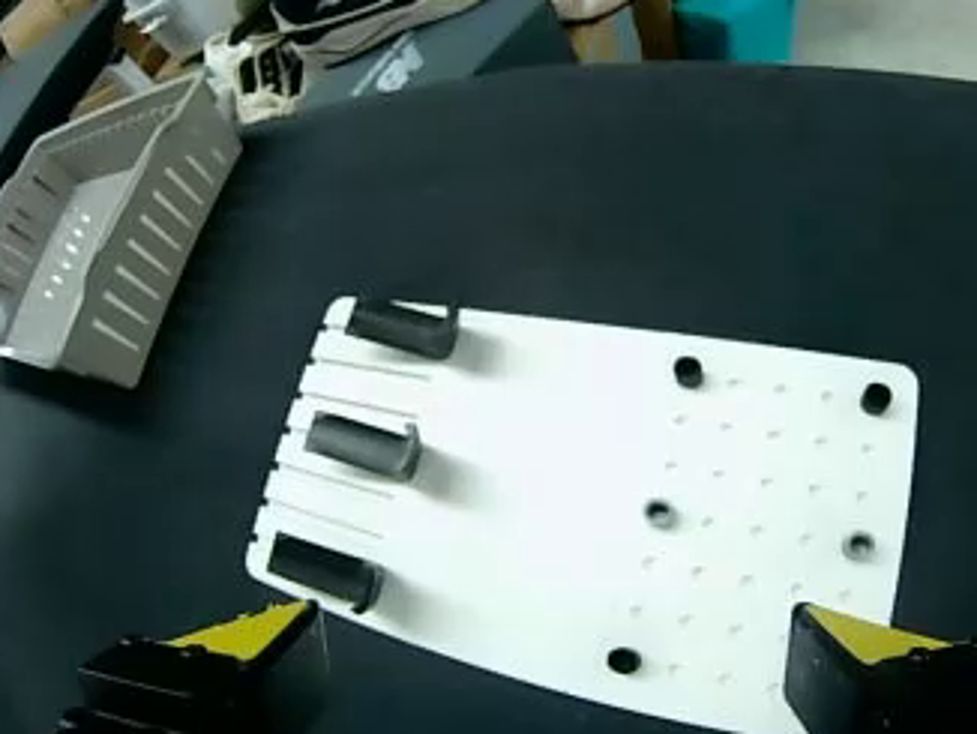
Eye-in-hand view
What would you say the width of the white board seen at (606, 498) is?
Around 16cm
